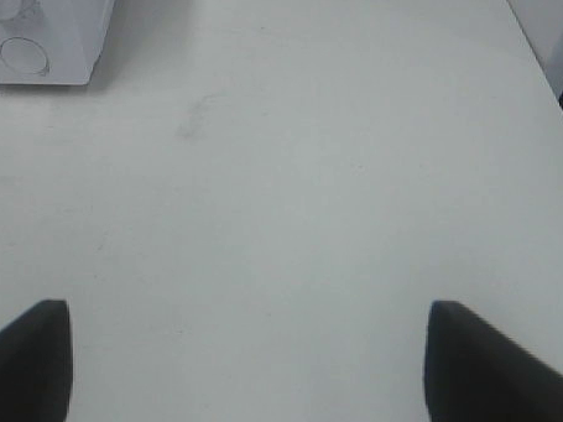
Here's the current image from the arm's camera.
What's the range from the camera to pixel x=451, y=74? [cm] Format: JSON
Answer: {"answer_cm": 56.7}
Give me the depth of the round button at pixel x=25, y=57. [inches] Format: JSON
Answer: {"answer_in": 18.9}
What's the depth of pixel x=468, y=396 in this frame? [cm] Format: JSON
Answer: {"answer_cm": 10.6}
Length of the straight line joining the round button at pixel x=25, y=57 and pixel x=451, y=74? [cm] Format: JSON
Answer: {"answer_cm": 36.8}
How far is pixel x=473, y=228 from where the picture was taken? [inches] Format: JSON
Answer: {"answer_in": 17.9}
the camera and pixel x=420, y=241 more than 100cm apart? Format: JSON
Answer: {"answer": false}
